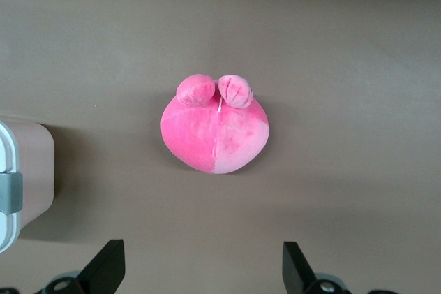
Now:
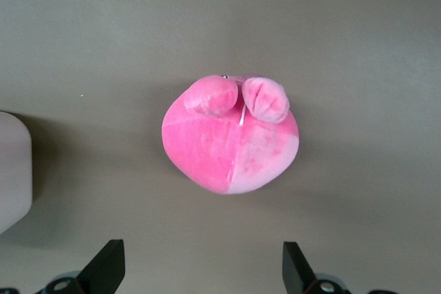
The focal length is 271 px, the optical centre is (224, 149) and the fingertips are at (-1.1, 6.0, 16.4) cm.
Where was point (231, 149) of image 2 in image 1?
[213, 131]
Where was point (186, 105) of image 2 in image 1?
[178, 97]
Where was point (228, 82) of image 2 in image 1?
[207, 78]
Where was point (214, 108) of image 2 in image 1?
[197, 96]
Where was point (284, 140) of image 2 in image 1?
[254, 124]
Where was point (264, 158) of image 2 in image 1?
[239, 138]
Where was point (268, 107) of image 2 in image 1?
[236, 94]
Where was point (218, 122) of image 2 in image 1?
[203, 111]
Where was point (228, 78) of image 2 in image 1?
[207, 76]
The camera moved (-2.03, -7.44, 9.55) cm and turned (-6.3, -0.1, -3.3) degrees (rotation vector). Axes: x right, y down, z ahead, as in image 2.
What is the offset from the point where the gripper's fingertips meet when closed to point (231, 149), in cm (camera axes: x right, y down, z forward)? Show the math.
In image 1: (213, 131)
Lens distortion: small
With the camera's turn undone = (213, 131) rotated by (6.3, 0.1, 3.3) degrees = (215, 100)
Shift in y = 100 - 149 = -49 px
Pixels from centre = 100 - 149 = -49 px
Depth = (focal length * move down - pixels from centre * move ahead) / shift = (271 * (-7.44) - (-49) * 9.55) / (-49) = (-2016.24 - (-467.95)) / (-49) = -1548.29 / (-49) = 31.6 cm
Right of the camera = (x - centre x) * depth / focal length = (231 - 224) * 31.6 / 271 = 0.8 cm
Down from the camera = (y - centre y) * depth / focal length = (149 - 149) * 31.6 / 271 = 0.0 cm
From the fingertips = (right, down, depth) - fingertips = (0.8, 0.0, 31.6) - (-1.1, 6.0, 16.4) = (1.9, -6.0, 15.2) cm
Between the fingers? no
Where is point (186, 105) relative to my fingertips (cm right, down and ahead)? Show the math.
In image 1: (178, 97)
Lens distortion: small
With the camera's turn undone = (178, 97) rotated by (6.3, 0.1, 3.3) degrees = (181, 63)
Shift in y = 63 - 105 = -42 px
Pixels from centre = 63 - 149 = -86 px
Depth = (focal length * move down - pixels from centre * move ahead) / shift = (271 * (-7.44) - (-86) * 9.55) / (-42) = (-2016.24 - (-821.3)) / (-42) = -1194.94 / (-42) = 28.5 cm
Right of the camera = (x - centre x) * depth / focal length = (186 - 224) * 28.5 / 271 = -4.0 cm
Down from the camera = (y - centre y) * depth / focal length = (105 - 149) * 28.5 / 271 = -4.6 cm
From the fingertips = (right, down, depth) - fingertips = (-4.0, -4.6, 28.5) - (-1.1, 6.0, 16.4) = (-2.9, -10.6, 12.1) cm
Between the fingers? no
